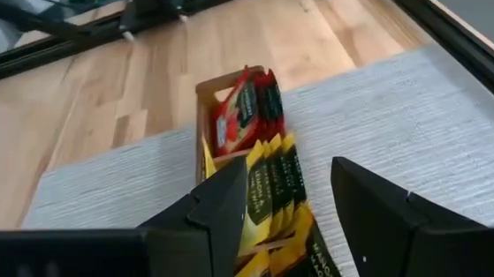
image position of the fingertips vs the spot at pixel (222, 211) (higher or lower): higher
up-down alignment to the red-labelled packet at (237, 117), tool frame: down 3.0 centimeters
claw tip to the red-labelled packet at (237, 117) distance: 14.2 centimeters
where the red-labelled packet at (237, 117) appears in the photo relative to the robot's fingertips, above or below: above
